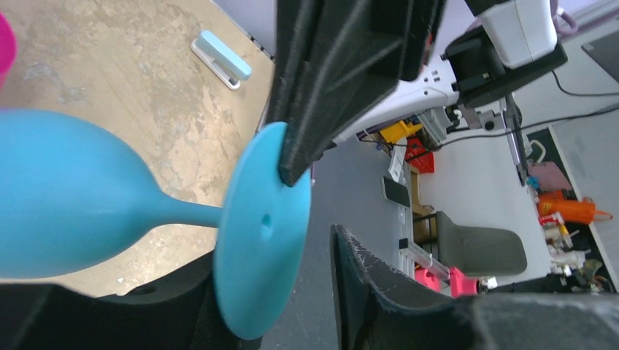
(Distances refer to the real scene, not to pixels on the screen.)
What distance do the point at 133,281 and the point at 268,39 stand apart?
58.3 centimetres

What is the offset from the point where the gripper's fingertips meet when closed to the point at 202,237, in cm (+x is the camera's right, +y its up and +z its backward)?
(-15.1, -5.9, -29.7)

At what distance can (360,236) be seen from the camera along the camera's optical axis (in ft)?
2.399

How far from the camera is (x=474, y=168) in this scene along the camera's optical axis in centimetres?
278.1

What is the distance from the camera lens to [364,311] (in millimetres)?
65

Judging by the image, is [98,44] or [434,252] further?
[434,252]

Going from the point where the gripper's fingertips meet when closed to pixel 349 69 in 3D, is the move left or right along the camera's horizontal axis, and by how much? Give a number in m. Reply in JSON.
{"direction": "right", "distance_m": 0.021}

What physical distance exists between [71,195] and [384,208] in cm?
80.6

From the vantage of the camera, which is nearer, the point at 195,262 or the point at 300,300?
the point at 195,262

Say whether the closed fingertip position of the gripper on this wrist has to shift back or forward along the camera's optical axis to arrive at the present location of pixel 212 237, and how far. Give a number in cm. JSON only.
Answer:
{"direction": "forward", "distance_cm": 31.1}

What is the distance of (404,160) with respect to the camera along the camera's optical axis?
106.9 cm

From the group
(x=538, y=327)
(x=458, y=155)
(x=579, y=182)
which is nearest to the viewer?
(x=538, y=327)

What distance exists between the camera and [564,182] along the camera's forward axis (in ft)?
8.127

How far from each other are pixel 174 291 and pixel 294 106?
0.068 metres

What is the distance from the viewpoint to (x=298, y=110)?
109mm

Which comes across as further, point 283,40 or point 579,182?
point 579,182

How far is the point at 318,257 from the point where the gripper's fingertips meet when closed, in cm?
46.9

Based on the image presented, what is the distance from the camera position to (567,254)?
2146 millimetres

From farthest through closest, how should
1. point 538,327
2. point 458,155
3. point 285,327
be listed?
point 458,155 → point 285,327 → point 538,327

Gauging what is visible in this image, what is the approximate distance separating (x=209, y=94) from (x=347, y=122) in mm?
460

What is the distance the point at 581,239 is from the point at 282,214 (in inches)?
113.51

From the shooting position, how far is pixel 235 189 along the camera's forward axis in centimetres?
8.6

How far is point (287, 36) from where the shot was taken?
0.357 feet

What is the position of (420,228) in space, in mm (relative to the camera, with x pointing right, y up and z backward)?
(824, -393, -2437)

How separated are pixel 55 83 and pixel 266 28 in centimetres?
45.3

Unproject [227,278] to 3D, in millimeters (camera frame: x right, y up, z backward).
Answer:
(-23, -27, -83)

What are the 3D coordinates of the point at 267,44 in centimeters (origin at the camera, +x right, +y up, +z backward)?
(-11.0, 31.5, -73.5)
